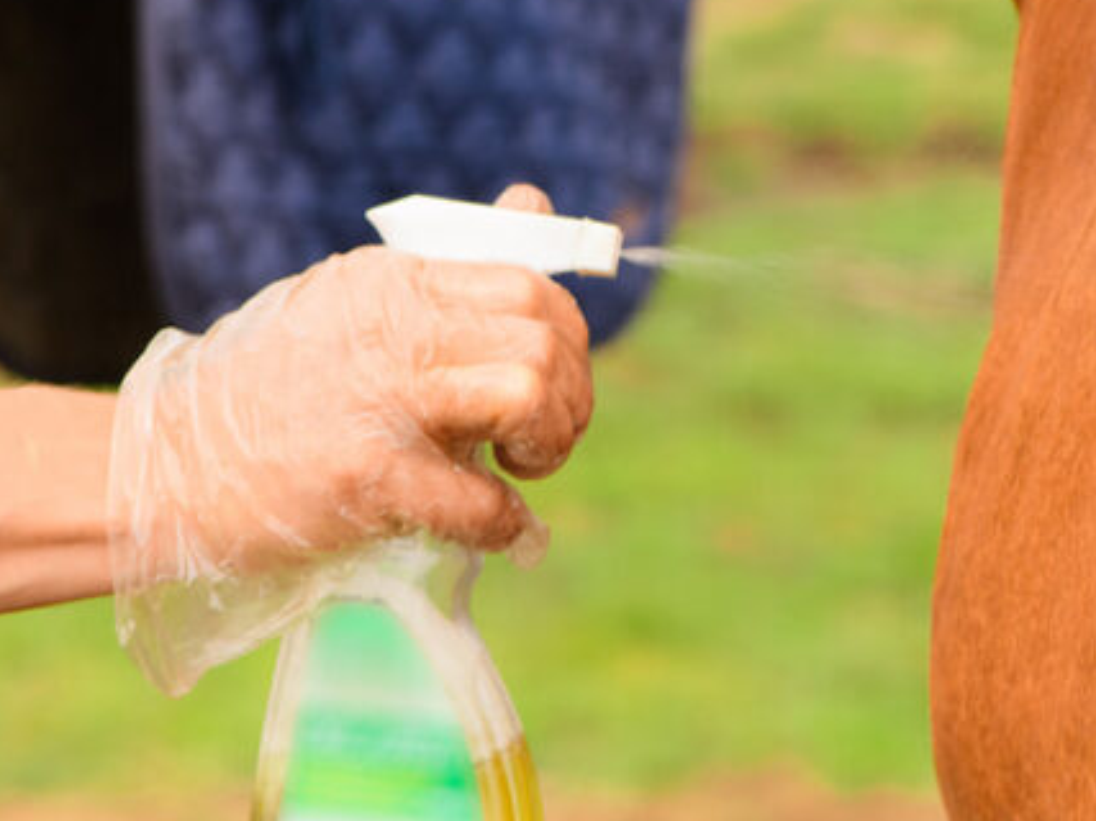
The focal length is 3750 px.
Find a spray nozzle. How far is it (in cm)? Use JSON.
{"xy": [499, 234], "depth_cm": 116.3}
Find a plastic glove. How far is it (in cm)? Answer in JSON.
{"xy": [329, 442], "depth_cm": 111.3}
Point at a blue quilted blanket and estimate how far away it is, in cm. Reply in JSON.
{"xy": [291, 6], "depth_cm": 193.0}
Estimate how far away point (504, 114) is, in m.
1.953
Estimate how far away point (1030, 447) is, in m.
1.119
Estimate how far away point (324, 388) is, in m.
1.118
